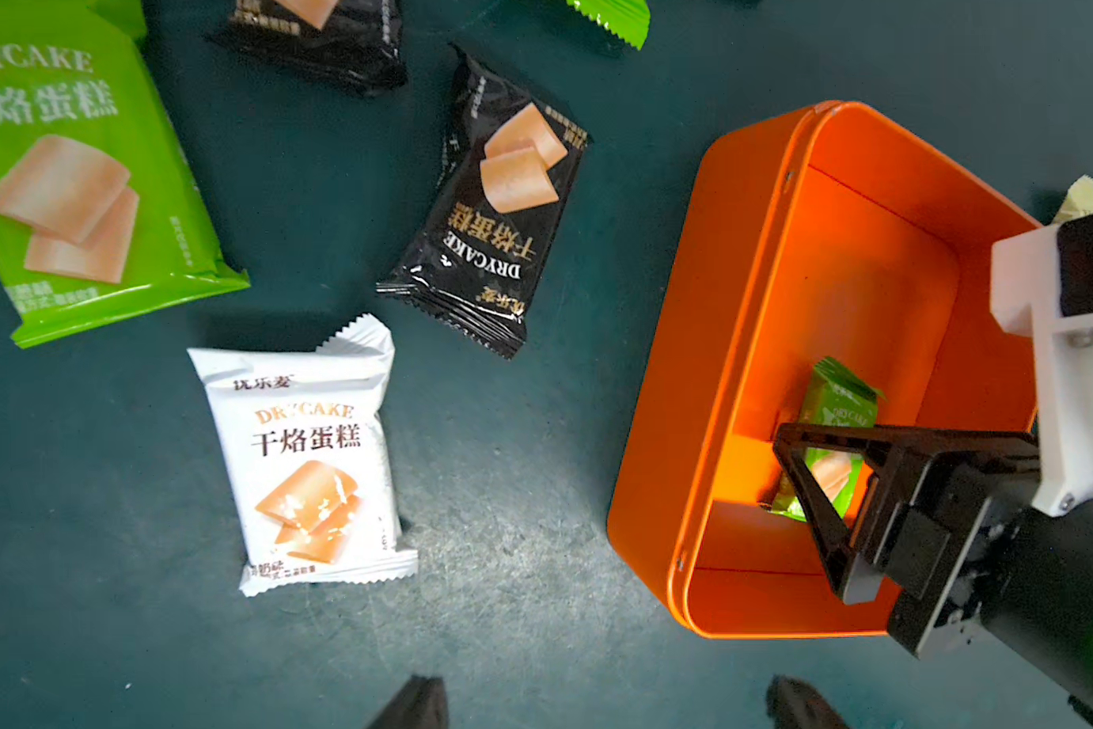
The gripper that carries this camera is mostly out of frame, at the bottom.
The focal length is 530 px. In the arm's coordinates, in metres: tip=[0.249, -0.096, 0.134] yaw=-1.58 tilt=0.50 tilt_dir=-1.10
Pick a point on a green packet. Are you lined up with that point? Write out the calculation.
Green packet: at (12, 32)
Where the gripper would land: (470, 482)
Gap right in the image ~ -0.097 m
Gap up in the image ~ 0.123 m
Image right, in the arm's axes = (cos(yaw), sin(yaw)) = (cos(-1.58), sin(-1.58)) = (-0.009, -1.000)
Image up, in the arm's axes = (-sin(yaw), cos(yaw)) = (1.000, -0.009)
Move = gap right * image right + gap up * image up = -0.097 * (-0.009, -1.000) + 0.123 * (1.000, -0.009) = (0.124, 0.096) m
New position = tip + move = (0.249, -0.096) + (0.124, 0.096) = (0.373, 0.000) m
Distance to move = sqrt(0.124**2 + 0.096**2) = 0.157 m
Lined up (within 0.02 m)? 0.157 >= 0.02, so no
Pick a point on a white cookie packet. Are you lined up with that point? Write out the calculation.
White cookie packet: at (292, 404)
Where the gripper would land: (470, 482)
Gap right in the image ~ -0.053 m
Gap up in the image ~ 0.038 m
Image right, in the arm's axes = (cos(yaw), sin(yaw)) = (cos(-1.58), sin(-1.58)) = (-0.009, -1.000)
Image up, in the arm's axes = (-sin(yaw), cos(yaw)) = (1.000, -0.009)
Move = gap right * image right + gap up * image up = -0.053 * (-0.009, -1.000) + 0.038 * (1.000, -0.009) = (0.038, 0.053) m
New position = tip + move = (0.249, -0.096) + (0.038, 0.053) = (0.287, -0.043) m
Distance to move = sqrt(0.038**2 + 0.053**2) = 0.065 m
Lined up (within 0.02 m)? 0.065 >= 0.02, so no
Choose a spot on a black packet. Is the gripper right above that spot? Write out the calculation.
Black packet: at (466, 273)
Where the gripper would land: (470, 482)
Gap right in the image ~ 0.000 m
Gap up in the image ~ 0.073 m
Image right, in the arm's axes = (cos(yaw), sin(yaw)) = (cos(-1.58), sin(-1.58)) = (-0.009, -1.000)
Image up, in the arm's axes = (-sin(yaw), cos(yaw)) = (1.000, -0.009)
Move = gap right * image right + gap up * image up = 0.000 * (-0.009, -1.000) + 0.073 * (1.000, -0.009) = (0.073, -0.001) m
New position = tip + move = (0.249, -0.096) + (0.073, -0.001) = (0.322, -0.097) m
Distance to move = sqrt(0.073**2 + (-0.001)**2) = 0.073 m
Lined up (within 0.02 m)? 0.073 >= 0.02, so no
